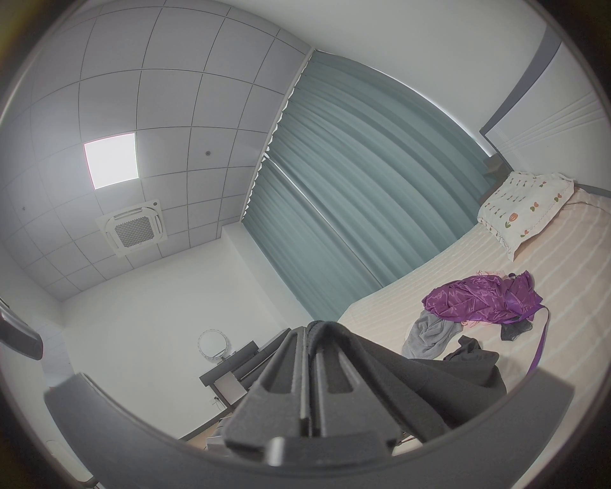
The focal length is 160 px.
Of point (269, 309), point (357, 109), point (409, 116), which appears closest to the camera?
point (409, 116)

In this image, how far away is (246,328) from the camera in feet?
8.668

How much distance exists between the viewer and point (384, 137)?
1.327 metres

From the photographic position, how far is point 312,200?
2124 millimetres

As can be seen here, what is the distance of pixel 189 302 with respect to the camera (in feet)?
7.983

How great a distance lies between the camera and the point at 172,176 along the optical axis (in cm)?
166.2

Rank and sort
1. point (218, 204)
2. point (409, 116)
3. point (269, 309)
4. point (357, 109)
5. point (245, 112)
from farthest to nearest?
point (269, 309) > point (218, 204) > point (245, 112) > point (357, 109) > point (409, 116)

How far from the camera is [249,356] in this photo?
2151mm

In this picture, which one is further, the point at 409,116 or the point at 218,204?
the point at 218,204

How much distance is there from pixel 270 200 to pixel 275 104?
1459 mm

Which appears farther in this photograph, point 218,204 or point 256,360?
point 218,204

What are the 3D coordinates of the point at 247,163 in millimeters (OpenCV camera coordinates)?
(-919, -1292, 2369)

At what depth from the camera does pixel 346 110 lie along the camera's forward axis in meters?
1.438

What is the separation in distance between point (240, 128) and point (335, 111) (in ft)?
4.000

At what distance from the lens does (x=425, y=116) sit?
101.9 cm

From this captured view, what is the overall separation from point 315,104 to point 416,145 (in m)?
1.257

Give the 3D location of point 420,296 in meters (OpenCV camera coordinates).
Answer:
(0.675, 0.302, 0.818)

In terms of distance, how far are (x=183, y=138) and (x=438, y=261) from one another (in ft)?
8.953

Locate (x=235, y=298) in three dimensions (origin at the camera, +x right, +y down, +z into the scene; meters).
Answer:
(-1.308, 1.002, 2.854)

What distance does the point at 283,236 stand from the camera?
275.8cm

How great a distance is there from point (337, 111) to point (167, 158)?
202.4 cm

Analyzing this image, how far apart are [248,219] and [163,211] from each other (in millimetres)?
1670

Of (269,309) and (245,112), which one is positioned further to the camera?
(269,309)
